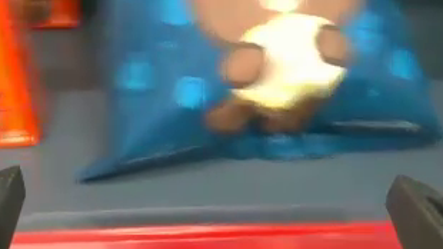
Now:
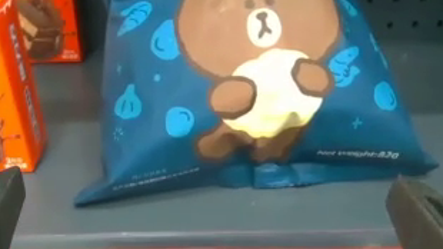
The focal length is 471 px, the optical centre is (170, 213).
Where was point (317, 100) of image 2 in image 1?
[337, 69]
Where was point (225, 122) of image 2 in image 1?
[234, 92]
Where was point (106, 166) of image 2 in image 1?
[112, 140]
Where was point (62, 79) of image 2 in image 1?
[56, 45]
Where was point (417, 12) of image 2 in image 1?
out of view
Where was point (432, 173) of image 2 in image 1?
out of view
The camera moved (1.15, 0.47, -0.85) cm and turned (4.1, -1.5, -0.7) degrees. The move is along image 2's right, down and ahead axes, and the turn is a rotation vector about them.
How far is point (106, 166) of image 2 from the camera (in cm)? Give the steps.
Same point in image 1: (112, 140)
Lens distortion: small
With the camera's turn undone = (112, 140) rotated by (-4.1, 1.5, 0.7) degrees = (126, 174)
Parallax in x = 126 - 106 = 20 px
Pixels from centre = 126 - 170 = -44 px
Depth = (focal length × move right - pixels from centre × move ahead) / parallax = (471 × 1.15 - (-44) × (-0.85)) / 20 = (541.65 - 37.4) / 20 = 504.25 / 20 = 25.2 cm
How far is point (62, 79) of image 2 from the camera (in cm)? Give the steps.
Same point in image 1: (56, 45)
Lens distortion: small
With the camera's turn undone = (56, 45) rotated by (-4.1, 1.5, 0.7) degrees = (73, 82)
Parallax in x = 73 - 62 = 11 px
Pixels from centre = 73 - 170 = -97 px
Depth = (focal length × move right - pixels from centre × move ahead) / parallax = (471 × 1.15 - (-97) × (-0.85)) / 11 = (541.65 - 82.45) / 11 = 459.2 / 11 = 41.7 cm
